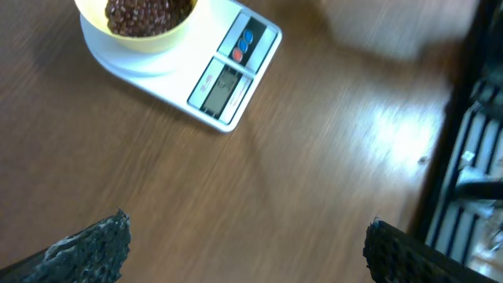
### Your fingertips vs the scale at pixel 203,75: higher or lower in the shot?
lower

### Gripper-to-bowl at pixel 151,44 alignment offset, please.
left by 3.8 in / up by 1.9 in

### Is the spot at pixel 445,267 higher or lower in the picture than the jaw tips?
lower

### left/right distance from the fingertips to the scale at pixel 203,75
left by 2.2 in

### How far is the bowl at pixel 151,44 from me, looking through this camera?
9.7 in

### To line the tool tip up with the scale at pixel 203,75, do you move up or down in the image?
up

